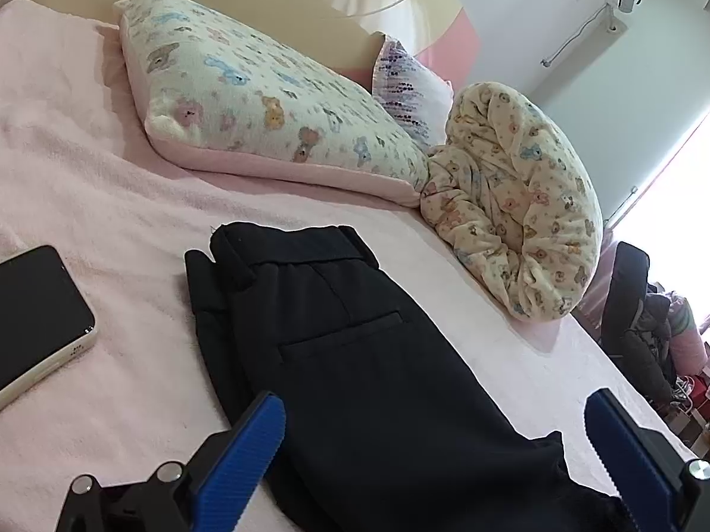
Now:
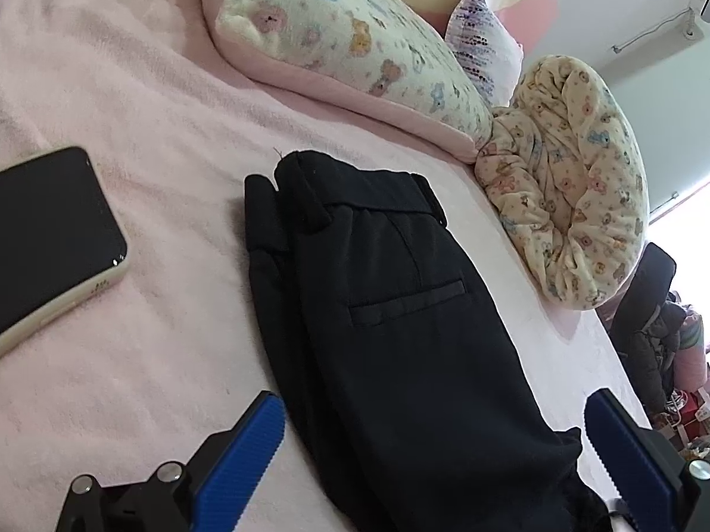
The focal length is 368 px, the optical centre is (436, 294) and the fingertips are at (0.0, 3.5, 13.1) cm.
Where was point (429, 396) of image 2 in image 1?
[371, 418]
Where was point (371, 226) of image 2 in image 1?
[296, 277]
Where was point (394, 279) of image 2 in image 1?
[322, 318]
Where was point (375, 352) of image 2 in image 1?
[308, 383]
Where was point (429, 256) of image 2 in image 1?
[358, 295]
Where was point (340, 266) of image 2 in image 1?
[267, 314]
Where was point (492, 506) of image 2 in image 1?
[461, 517]
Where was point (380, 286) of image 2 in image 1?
[309, 326]
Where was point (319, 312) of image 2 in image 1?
[252, 353]
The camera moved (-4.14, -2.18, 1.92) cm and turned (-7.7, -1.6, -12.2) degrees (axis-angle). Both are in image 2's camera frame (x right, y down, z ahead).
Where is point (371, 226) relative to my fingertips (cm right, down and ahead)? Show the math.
In image 1: (296, 277)
Lens distortion: too large to triangulate
Estimated depth ≈ 21.8 cm
Right of the camera ≈ -3.9 cm
Down from the camera ≈ -4.2 cm
Offset = (right, down, depth) - fingertips = (-3.9, -4.2, 21.8) - (0.0, 3.5, 13.1) = (-3.9, -7.7, 8.7) cm
Between the fingers? no
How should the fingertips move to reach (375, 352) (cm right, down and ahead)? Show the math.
In image 1: (308, 383)
Lens distortion: too large to triangulate
Estimated depth ≈ 18.0 cm
Right of the camera = (x - centre x) × depth / focal length = (375 - 436) × 18.0 / 368 = -3.0 cm
Down from the camera = (y - centre y) × depth / focal length = (352 - 294) × 18.0 / 368 = 2.8 cm
Offset = (right, down, depth) - fingertips = (-3.0, 2.8, 18.0) - (0.0, 3.5, 13.1) = (-3.0, -0.7, 4.9) cm
Between the fingers? no
